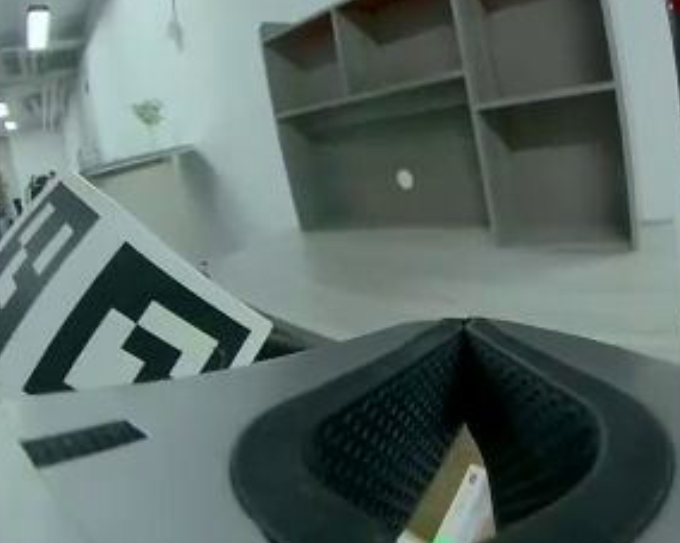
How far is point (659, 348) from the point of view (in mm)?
299

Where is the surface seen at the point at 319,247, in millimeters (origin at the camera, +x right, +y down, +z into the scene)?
(-51, -59, 958)

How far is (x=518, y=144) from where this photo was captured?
628 mm

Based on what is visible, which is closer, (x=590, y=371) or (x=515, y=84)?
(x=590, y=371)

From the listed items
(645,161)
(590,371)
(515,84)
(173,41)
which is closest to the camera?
(590,371)

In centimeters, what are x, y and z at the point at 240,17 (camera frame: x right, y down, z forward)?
(-41.2, -83.3, 110.6)

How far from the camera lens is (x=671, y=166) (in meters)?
0.433

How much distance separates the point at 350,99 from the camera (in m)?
0.742

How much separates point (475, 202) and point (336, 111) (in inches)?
18.58

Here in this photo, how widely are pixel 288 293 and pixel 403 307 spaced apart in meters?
0.261

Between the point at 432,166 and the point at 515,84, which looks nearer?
the point at 515,84

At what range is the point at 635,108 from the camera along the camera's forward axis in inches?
16.85

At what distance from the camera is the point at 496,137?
608mm

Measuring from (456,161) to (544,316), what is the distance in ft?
1.491

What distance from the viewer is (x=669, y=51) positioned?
34.0cm

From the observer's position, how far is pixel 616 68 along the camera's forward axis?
0.346 m

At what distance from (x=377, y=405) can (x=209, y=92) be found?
165.1 cm

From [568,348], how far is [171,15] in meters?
2.088

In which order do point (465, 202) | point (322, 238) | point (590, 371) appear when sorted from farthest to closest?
point (322, 238) → point (465, 202) → point (590, 371)

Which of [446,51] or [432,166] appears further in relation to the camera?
[432,166]

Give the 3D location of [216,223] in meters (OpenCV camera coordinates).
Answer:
(-0.595, -0.206, 1.833)

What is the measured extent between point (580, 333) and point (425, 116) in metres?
0.590

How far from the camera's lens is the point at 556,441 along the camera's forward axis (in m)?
0.074
